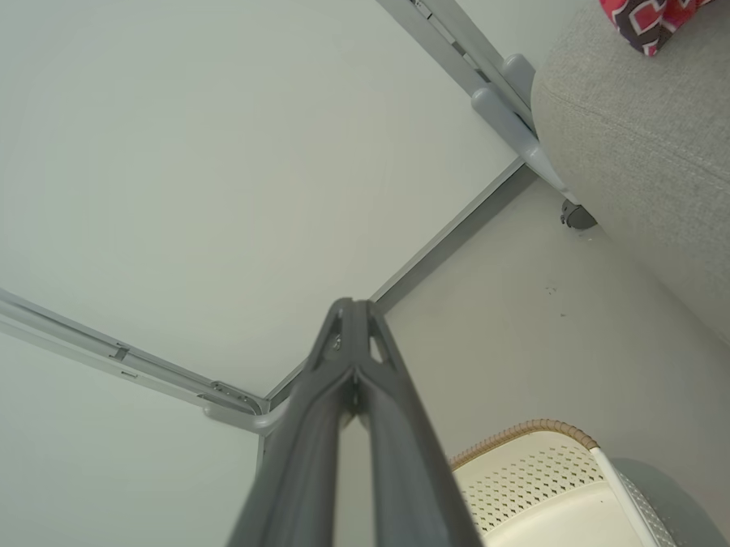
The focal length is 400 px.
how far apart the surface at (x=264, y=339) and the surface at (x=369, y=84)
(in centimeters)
Around 65.8 centimeters.
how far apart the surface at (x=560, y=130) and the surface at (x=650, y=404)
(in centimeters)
Around 34.7 centimeters.
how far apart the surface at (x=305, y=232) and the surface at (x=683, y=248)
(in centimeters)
Around 67.8 centimeters.
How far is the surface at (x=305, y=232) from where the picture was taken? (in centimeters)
Around 85.0 centimeters.
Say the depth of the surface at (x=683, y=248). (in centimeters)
Around 26.6 centimeters.
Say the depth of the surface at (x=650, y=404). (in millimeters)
Around 485 millimeters.
